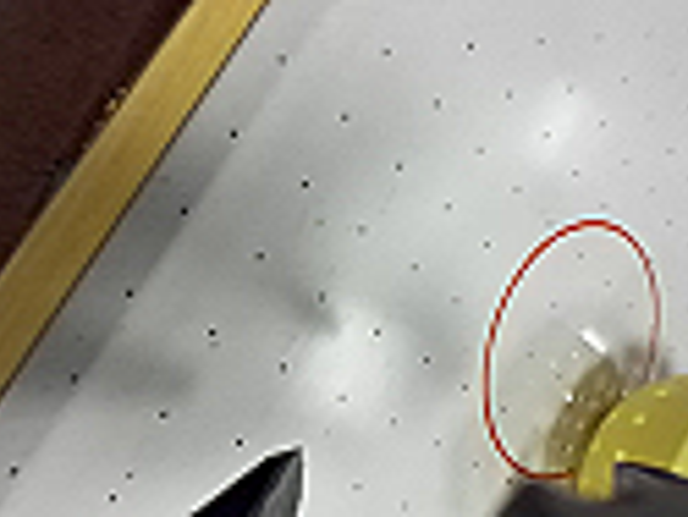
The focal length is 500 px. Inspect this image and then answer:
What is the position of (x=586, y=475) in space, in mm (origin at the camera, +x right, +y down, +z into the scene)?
(104, 94, 209)

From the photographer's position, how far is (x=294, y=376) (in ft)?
0.54

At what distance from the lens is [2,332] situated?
0.358 ft

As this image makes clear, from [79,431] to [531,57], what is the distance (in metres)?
0.20

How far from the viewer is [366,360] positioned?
0.575 ft

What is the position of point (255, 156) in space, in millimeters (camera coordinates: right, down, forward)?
(-26, -30, 148)

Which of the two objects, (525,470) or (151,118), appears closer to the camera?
(151,118)

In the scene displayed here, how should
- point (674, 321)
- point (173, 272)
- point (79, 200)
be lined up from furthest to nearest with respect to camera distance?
point (674, 321) > point (173, 272) > point (79, 200)

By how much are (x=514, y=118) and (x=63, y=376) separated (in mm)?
174

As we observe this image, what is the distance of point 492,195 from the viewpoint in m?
0.19

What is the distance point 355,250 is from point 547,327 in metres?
0.11

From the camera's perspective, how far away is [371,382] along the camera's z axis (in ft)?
0.58

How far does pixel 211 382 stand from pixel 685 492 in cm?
12.3

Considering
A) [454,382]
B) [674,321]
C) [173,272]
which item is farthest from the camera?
[674,321]

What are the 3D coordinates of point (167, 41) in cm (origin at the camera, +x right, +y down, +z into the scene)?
(-4.1, -5.1, 11.9)

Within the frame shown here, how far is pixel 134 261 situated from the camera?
5.36 inches

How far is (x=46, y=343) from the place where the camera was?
0.424ft

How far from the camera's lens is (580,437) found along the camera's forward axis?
0.785 feet

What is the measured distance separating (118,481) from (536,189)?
0.18 m

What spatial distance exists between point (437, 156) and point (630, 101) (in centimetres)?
11.8

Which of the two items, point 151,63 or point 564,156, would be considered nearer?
point 151,63

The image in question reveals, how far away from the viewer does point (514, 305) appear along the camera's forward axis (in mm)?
206

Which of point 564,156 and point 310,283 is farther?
point 564,156
